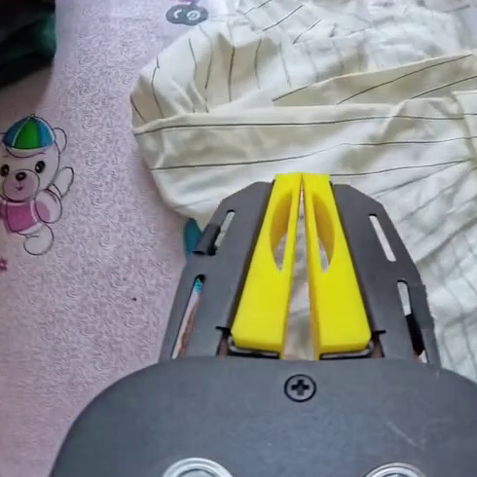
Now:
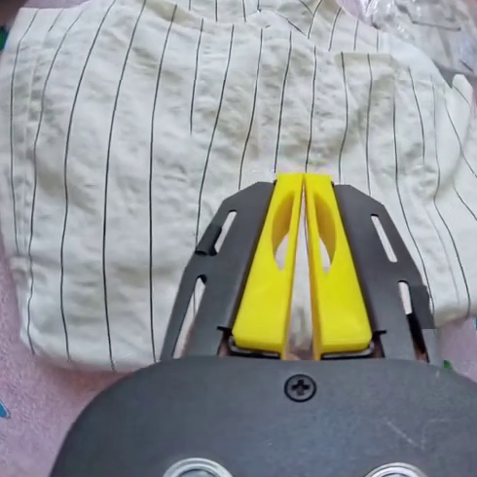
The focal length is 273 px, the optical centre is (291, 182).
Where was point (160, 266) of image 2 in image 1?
hidden
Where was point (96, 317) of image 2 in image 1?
hidden
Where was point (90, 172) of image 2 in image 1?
hidden
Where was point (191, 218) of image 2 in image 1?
hidden
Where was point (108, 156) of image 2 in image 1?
hidden
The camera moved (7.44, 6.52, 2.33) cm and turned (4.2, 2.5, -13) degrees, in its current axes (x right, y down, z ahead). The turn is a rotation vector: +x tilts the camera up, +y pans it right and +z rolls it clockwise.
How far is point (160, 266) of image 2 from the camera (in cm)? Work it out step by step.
Same point in image 1: hidden, so can't triangulate
Depth by eye ~ 16.0 cm
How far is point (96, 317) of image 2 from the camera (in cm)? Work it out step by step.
Same point in image 1: hidden, so can't triangulate
Depth by eye ~ 13.4 cm
